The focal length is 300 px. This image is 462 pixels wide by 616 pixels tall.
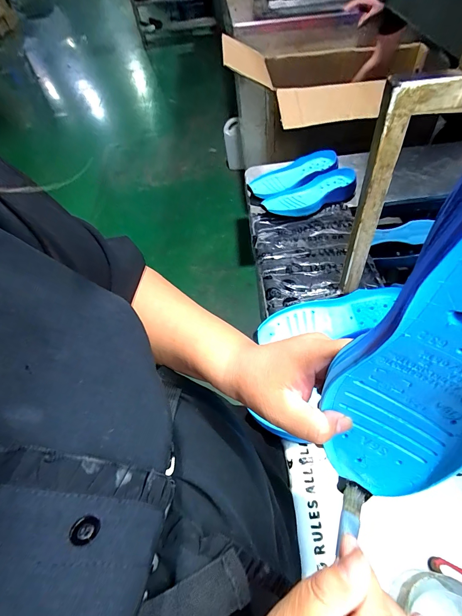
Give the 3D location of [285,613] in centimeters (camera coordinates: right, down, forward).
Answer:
(2.9, 15.6, 12.6)

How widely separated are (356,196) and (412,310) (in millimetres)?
749

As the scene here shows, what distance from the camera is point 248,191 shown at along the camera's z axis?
79.8cm

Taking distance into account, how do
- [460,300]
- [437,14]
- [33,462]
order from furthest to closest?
1. [437,14]
2. [33,462]
3. [460,300]

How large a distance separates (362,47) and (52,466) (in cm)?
167.6

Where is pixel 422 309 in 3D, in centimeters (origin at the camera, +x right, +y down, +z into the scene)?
(8.1, 0.2, 11.7)

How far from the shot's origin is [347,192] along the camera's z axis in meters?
0.754

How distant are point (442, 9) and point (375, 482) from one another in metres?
0.692

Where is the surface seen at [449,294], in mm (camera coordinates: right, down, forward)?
(85, -4, 108)

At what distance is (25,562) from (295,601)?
0.125 meters

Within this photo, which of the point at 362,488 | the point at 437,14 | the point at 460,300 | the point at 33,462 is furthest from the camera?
the point at 437,14

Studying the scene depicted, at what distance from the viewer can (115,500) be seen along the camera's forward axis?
14.0 centimetres

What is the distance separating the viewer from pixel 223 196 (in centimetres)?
214.9

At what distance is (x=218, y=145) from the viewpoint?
239.0 cm

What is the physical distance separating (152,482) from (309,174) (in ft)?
2.633

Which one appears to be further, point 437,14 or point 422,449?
point 437,14

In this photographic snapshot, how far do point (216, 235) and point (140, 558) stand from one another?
1.790 meters

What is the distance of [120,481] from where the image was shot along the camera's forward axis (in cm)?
14.4

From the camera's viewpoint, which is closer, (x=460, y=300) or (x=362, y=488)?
(x=460, y=300)

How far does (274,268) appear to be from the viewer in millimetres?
632

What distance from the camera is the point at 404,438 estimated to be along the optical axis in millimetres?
175

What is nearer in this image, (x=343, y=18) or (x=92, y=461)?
(x=92, y=461)

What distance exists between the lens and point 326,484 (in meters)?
0.354
